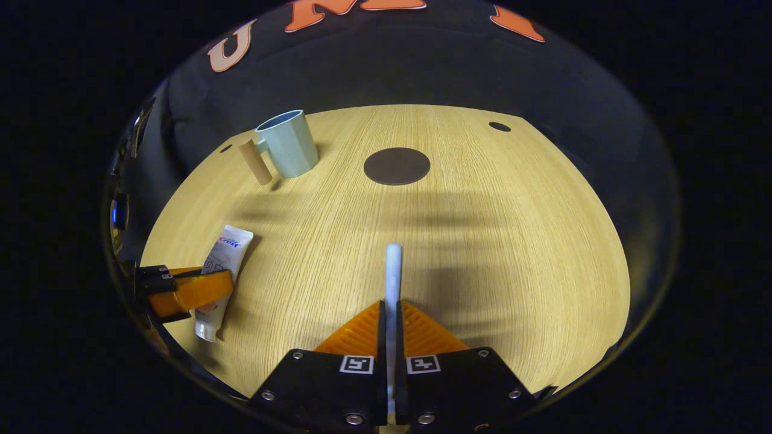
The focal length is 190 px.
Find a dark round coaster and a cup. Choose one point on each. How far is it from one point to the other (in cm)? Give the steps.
Dark round coaster: pixel (398, 164), depth: about 24.2 cm
Cup: pixel (282, 131), depth: about 19.1 cm
Offset in the image plane: about 15.2 cm
Depth offset = 24.2 - 19.1 = 5.1 cm
Straight-line distance = sqrt(offset in the image plane^2 + depth offset^2) = sqrt(15.2^2 + 5.1^2) = 16.0 cm
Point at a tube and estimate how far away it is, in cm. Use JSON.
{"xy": [226, 255], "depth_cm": 15.8}
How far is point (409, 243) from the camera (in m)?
0.174
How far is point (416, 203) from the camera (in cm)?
20.1
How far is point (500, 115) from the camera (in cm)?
35.7
